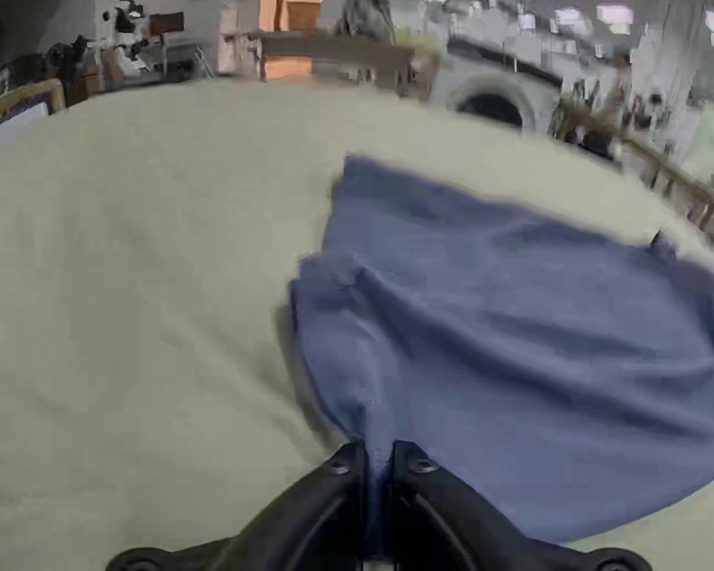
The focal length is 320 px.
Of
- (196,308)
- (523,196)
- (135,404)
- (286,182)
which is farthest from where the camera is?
(523,196)

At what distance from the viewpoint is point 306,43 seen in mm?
1223

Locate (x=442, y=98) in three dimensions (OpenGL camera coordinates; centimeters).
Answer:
(37.4, 85.3, -125.6)

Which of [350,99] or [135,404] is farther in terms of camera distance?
[350,99]

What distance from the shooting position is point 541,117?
1.215 m

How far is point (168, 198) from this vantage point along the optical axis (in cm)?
25.5

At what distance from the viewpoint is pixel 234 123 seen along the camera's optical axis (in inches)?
16.84

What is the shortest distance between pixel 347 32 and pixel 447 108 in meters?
0.640

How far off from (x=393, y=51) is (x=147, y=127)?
1.255 meters

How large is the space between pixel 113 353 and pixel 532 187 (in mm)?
548

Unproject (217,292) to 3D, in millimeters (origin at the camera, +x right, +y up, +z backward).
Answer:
(-88, -4, -189)

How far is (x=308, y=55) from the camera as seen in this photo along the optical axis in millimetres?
1274

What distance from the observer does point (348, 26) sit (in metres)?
1.249

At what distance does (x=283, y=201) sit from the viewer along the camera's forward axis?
0.896ft

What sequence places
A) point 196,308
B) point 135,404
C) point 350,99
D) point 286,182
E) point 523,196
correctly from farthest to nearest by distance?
point 350,99
point 523,196
point 286,182
point 196,308
point 135,404

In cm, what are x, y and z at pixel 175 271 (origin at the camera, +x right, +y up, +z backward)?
(-12.3, 1.1, -19.5)

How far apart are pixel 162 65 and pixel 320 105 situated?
5172 mm

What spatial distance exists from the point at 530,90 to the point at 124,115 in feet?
4.961

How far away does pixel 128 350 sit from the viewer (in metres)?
0.152

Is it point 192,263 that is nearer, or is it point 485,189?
point 192,263

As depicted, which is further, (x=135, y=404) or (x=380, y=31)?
(x=380, y=31)

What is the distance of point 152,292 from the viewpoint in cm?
18.0
